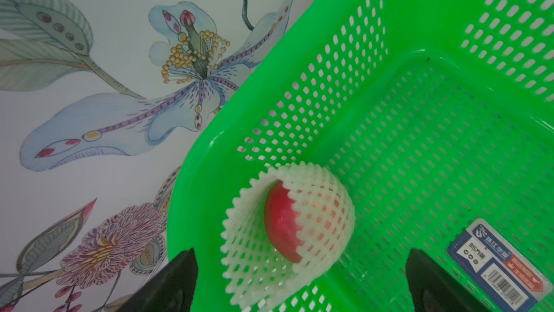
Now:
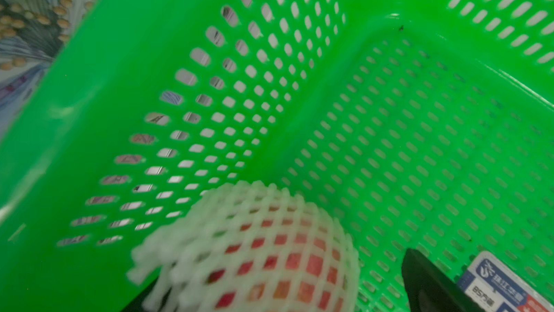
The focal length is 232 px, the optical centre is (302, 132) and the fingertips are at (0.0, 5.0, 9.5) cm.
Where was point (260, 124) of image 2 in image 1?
[320, 119]
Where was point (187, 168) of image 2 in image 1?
[280, 137]
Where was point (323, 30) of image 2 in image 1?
[372, 58]
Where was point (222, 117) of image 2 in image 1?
[303, 110]
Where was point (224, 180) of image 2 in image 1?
[294, 153]
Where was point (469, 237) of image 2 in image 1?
[468, 208]
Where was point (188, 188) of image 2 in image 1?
[277, 151]
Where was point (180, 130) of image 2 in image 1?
[285, 113]
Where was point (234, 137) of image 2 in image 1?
[306, 125]
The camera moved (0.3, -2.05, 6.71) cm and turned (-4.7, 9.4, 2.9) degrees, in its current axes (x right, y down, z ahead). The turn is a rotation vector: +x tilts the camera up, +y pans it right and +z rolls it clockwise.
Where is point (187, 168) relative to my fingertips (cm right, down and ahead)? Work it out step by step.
In image 1: (280, 137)
Lens distortion: small
With the camera's turn undone = (280, 137) rotated by (4.7, -9.4, -2.9) degrees = (240, 120)
Disparity in x = 240 - 187 = 53 px
Pixels from centre = 240 - 302 = -62 px
Depth = (focal length * move right - pixels from centre * move ahead) / disparity = (232 * 0.3 - (-62) * 6.71) / 53 = (69.6 - (-416.02)) / 53 = 485.62 / 53 = 9.2 cm
Right of the camera = (x - centre x) * depth / focal length = (187 - 302) * 9.2 / 232 = -4.6 cm
Down from the camera = (y - centre y) * depth / focal length = (168 - 132) * 9.2 / 232 = 1.4 cm
From the fingertips = (right, down, depth) - fingertips = (-4.6, 1.4, 9.2) - (0.0, 5.0, 9.5) = (-4.6, -3.6, -0.3) cm
Between the fingers? no
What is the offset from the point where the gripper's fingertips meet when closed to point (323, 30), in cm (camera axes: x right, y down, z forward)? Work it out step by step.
In image 1: (372, 58)
Lens distortion: small
With the camera's turn undone = (372, 58) rotated by (4.7, -9.4, -2.9) degrees = (329, 37)
Disparity in y = 37 - 30 = 7 px, too small to triangulate
Depth by eye ≈ 11.9 cm
Right of the camera ≈ 1.1 cm
Down from the camera ≈ -4.9 cm
From the fingertips = (right, down, depth) - fingertips = (1.1, -4.9, 11.9) - (0.0, 5.0, 9.5) = (1.1, -9.9, 2.4) cm
Between the fingers? no
